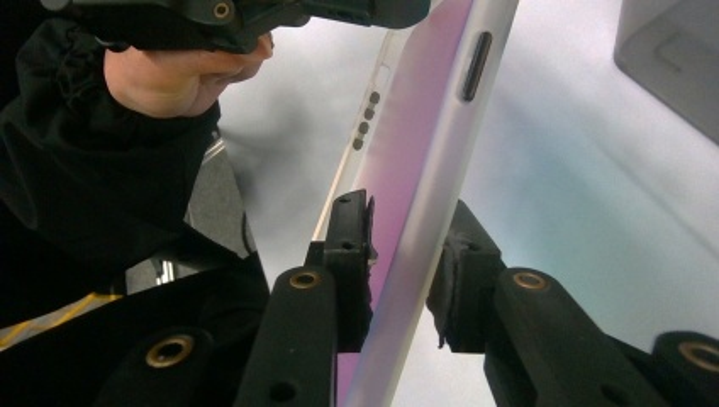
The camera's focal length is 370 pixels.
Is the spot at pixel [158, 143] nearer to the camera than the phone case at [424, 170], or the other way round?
phone case at [424, 170]
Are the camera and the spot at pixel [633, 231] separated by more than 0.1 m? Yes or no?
yes
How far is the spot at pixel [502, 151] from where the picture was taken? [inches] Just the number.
10.0
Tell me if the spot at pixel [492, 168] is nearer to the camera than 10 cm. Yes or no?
no
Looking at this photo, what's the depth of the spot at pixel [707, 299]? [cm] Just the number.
18.3
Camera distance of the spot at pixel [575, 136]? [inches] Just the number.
9.3
